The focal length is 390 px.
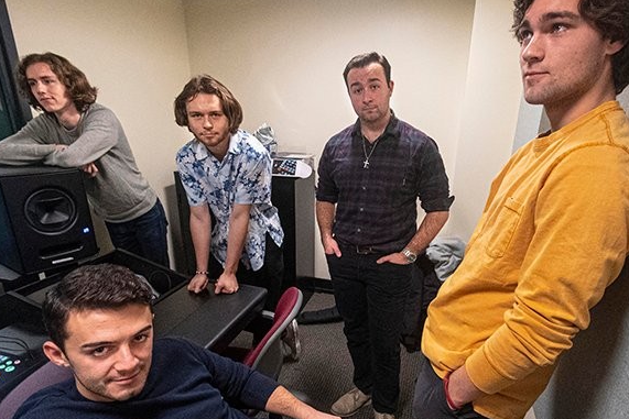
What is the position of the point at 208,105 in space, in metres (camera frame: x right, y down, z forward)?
(-0.45, -0.44, 1.78)

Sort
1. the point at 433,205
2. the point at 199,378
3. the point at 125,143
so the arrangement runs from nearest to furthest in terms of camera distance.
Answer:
1. the point at 199,378
2. the point at 433,205
3. the point at 125,143

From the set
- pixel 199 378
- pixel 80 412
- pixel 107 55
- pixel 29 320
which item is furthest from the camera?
pixel 107 55

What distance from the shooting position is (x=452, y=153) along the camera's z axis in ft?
9.50

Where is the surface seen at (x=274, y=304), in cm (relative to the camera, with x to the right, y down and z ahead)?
(-21, 56, 219)

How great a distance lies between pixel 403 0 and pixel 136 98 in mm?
1991

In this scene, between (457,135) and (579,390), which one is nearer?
(579,390)

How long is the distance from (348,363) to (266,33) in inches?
99.4

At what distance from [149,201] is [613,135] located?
212 centimetres

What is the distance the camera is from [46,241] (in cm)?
158

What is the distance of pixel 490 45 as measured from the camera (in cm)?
246

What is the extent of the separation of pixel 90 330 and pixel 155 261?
146cm

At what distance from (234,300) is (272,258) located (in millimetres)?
557

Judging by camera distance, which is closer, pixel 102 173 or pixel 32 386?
pixel 32 386

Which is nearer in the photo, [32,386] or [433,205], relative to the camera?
[32,386]

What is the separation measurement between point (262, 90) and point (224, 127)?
5.12 feet

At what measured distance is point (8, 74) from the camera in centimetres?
207

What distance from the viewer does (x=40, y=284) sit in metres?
1.56

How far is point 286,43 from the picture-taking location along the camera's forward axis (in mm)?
3110

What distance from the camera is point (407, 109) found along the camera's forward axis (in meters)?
2.94

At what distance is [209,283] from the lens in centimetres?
177

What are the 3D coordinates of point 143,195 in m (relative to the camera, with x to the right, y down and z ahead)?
(-0.90, -0.06, 2.18)

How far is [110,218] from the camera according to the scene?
2.19 m
